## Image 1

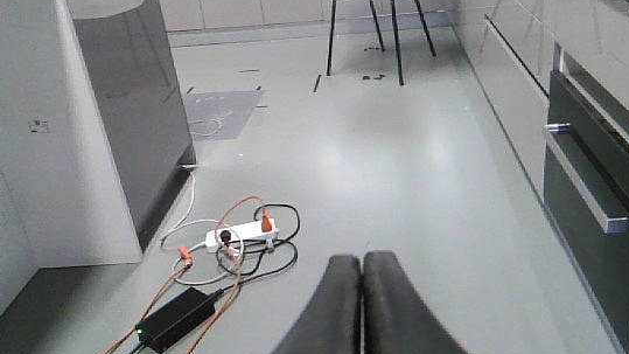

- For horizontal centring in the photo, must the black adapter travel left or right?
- Right.
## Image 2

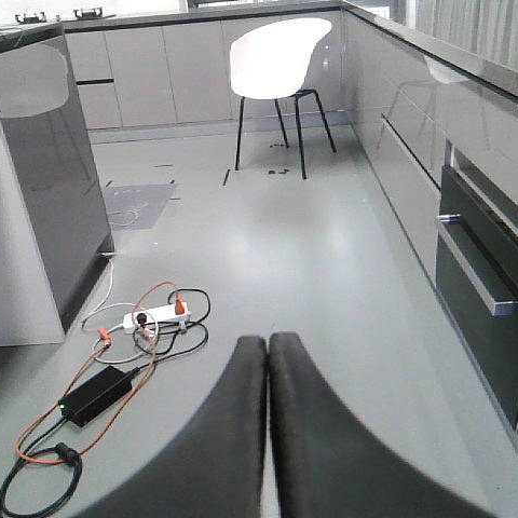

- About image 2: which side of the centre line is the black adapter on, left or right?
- Left.
